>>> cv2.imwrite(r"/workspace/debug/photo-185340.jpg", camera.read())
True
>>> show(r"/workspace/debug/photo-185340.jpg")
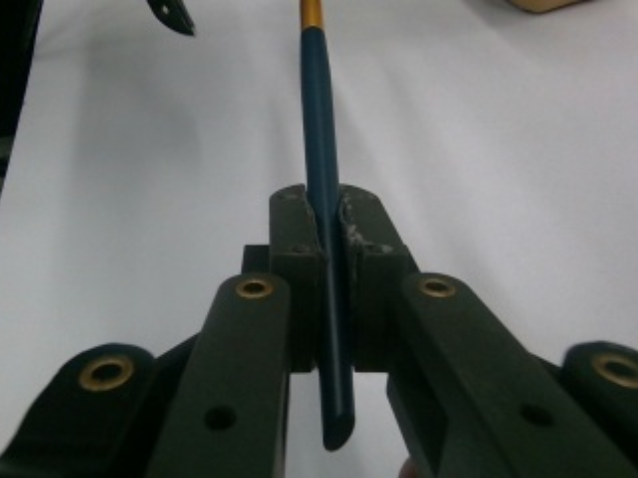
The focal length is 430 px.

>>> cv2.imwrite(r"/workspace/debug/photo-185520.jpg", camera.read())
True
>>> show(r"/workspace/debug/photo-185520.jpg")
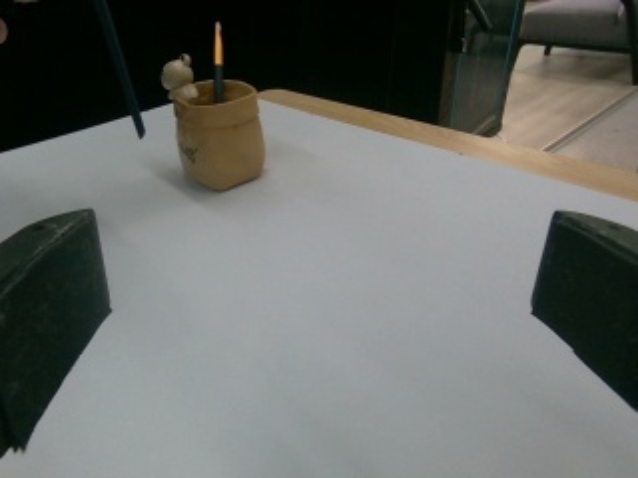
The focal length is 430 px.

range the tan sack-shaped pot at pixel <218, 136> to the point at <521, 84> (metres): 3.070
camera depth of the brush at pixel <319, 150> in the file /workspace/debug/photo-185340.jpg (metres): 0.110
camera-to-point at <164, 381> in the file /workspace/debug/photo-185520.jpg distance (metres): 0.213
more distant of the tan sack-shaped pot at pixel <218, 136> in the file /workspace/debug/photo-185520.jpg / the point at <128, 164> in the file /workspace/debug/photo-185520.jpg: point at <128, 164> in the file /workspace/debug/photo-185520.jpg
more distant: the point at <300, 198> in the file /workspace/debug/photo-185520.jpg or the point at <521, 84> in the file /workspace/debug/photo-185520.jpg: point at <521, 84> in the file /workspace/debug/photo-185520.jpg
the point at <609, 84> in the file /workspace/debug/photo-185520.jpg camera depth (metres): 2.796
